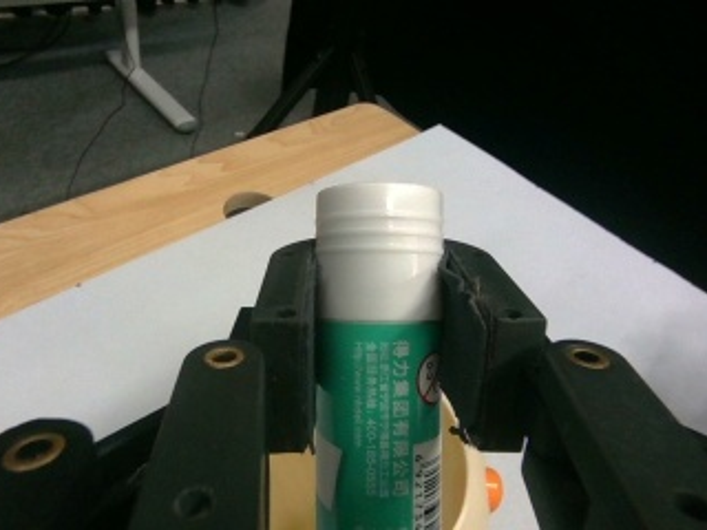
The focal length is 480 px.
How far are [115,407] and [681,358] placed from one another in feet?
1.301

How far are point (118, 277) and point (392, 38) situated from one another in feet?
3.441

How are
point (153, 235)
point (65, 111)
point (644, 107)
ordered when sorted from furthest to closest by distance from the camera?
point (65, 111)
point (644, 107)
point (153, 235)

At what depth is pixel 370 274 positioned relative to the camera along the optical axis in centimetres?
7.8

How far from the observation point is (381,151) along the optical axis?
510mm

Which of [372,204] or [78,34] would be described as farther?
[78,34]

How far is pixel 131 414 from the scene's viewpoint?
0.790ft

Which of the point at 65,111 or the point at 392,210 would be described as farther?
the point at 65,111

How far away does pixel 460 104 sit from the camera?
3.333 feet

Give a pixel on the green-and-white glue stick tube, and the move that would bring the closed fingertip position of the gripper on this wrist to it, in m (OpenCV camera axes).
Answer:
(376, 365), offset (-0.001, 0.010, -0.035)

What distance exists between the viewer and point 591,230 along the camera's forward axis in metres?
0.468

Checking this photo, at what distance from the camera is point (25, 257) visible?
0.313 meters

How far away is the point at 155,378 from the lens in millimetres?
257

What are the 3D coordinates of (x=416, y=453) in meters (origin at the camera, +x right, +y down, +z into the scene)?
(0.010, 0.031, 0.079)

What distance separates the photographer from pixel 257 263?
33.2 centimetres

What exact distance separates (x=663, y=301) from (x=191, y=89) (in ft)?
5.302

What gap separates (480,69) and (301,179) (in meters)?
0.664

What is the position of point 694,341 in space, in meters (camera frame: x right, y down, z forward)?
(0.272, 0.061, 0.394)
